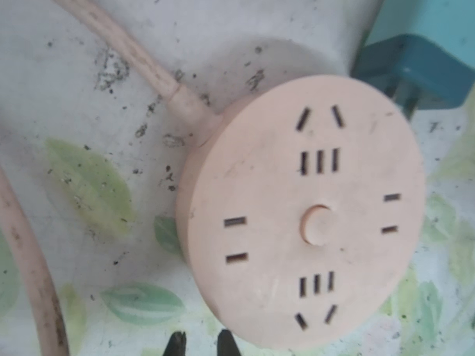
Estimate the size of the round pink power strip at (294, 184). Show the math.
Physical span: about 9.8 cm
Edge pixels: (257, 97), (355, 327)
Apparent span = sqrt((355 - 257)^2 + (327 - 97)^2) = 250 px
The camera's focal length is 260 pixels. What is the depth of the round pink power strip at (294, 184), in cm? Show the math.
Depth = focal length * physical span / apparent span = 260 * 9.8 / 250 = 10.2 cm
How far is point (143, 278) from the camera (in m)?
0.118
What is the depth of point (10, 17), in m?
0.090
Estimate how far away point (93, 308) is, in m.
0.115
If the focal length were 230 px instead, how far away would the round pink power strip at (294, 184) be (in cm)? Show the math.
Depth = focal length * physical span / apparent span = 230 * 9.8 / 250 = 9.0 cm
